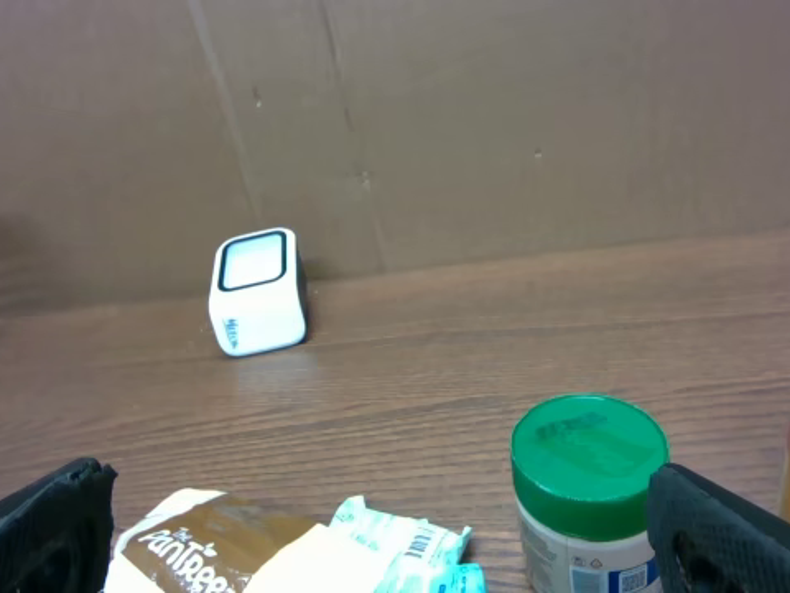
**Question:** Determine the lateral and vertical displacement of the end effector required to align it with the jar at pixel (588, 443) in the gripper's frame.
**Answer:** 8.4 cm to the right, then 8.2 cm down

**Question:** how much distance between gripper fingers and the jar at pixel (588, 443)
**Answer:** ~16.1 cm

